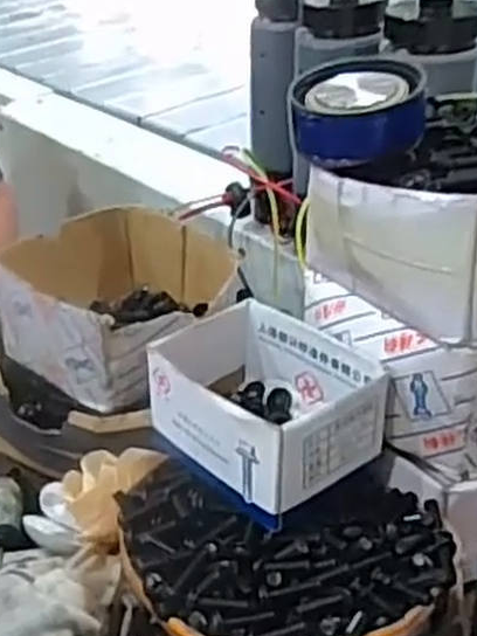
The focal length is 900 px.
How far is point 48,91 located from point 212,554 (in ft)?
3.391

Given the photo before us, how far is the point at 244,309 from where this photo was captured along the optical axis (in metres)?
0.580

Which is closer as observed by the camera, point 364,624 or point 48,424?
point 364,624

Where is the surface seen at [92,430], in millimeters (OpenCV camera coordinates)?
(-99, 76, 598)

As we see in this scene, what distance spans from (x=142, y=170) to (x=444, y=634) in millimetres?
672

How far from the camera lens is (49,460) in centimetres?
63.4

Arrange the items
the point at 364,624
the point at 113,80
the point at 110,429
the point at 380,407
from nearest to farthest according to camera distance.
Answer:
1. the point at 364,624
2. the point at 380,407
3. the point at 110,429
4. the point at 113,80

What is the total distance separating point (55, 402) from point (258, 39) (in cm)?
38.8

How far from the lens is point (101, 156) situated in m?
1.094

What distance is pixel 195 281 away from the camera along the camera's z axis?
2.377 ft

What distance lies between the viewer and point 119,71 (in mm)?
1434

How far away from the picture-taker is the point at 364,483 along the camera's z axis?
0.529 meters

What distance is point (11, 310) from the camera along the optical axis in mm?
658

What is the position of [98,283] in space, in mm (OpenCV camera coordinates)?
(-120, -29, 763)

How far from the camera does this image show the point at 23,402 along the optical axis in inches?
25.10

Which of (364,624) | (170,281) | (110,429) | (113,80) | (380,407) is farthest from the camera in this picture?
(113,80)

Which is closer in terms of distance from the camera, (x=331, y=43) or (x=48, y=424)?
(x=48, y=424)

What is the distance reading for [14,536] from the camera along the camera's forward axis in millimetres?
594

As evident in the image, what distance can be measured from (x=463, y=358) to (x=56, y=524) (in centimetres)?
29.8

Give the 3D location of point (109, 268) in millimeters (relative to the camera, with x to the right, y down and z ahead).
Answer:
(-111, -42, 765)

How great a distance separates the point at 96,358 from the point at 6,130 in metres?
0.799

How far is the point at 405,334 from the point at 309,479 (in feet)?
0.310

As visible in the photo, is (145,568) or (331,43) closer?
(145,568)
